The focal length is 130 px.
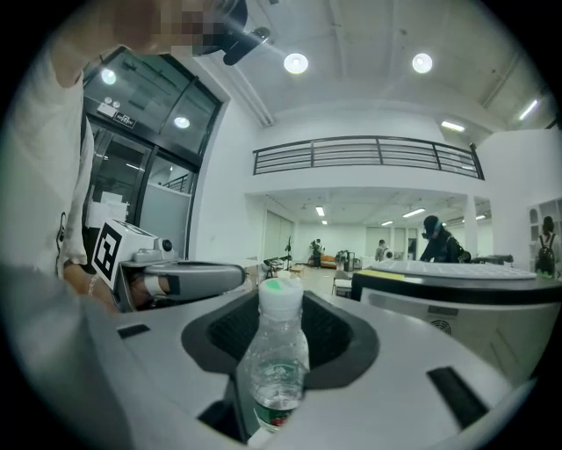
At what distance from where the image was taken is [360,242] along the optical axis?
21.332 feet

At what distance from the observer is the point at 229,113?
2.51m

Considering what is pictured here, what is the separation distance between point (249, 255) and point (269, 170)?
242.7 cm

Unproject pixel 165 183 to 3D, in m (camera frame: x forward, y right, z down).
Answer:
(1.827, -2.094, -0.763)

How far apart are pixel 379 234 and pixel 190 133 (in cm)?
852.5

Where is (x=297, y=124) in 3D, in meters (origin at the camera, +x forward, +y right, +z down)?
(3.270, 0.405, -2.956)

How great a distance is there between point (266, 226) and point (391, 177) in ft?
12.96

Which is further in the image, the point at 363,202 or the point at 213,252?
the point at 363,202

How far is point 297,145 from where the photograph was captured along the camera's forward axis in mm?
3112

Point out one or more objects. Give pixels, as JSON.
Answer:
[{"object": "clear plastic bottle", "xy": [278, 361]}]

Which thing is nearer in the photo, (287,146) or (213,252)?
(213,252)

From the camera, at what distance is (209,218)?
93.90 inches

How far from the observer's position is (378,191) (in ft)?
7.76

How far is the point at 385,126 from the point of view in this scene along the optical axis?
93.01 inches

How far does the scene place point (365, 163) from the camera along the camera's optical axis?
8.186 feet

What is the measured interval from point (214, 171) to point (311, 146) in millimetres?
2327

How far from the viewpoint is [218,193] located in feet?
8.40

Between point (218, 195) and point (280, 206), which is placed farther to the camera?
point (280, 206)
